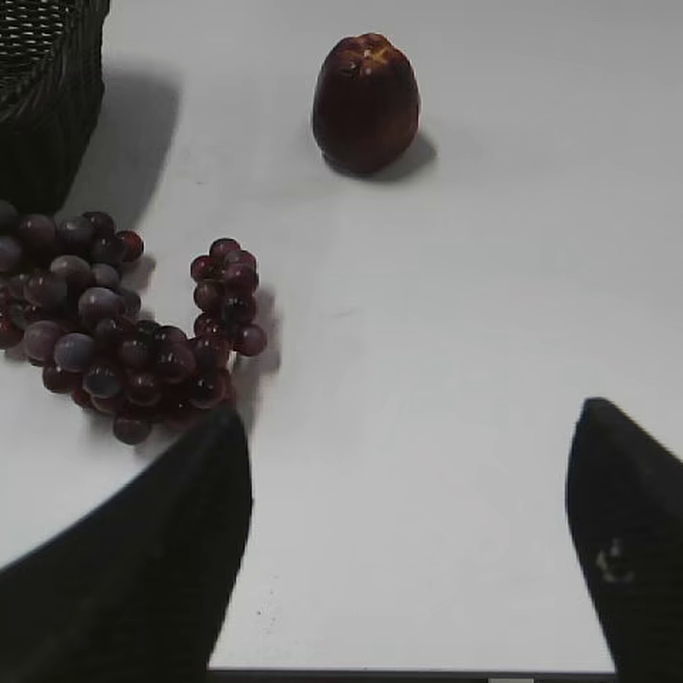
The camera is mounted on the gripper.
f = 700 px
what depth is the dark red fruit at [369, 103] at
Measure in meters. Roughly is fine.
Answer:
Maybe 0.40 m.
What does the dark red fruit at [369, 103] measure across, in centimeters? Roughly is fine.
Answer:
My estimate is 6 cm.
